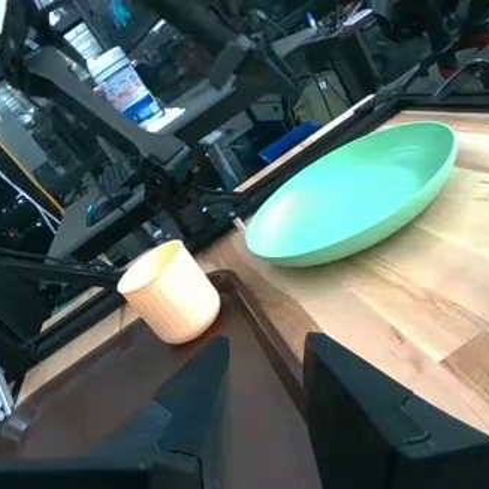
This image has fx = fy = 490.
> How long would the cup be if I held it up to a ruler? Reply in plain English.
It's about 11.6 centimeters long.
> Can I get the width of the cup? Reply in plain English.
Approximately 8.3 centimeters.
> distance from camera to the green plate? Reply in plain English.
About 59.5 centimeters.
> How far away from the viewer does the cup sit? Reply in plain English.
50.1 centimeters from the camera.
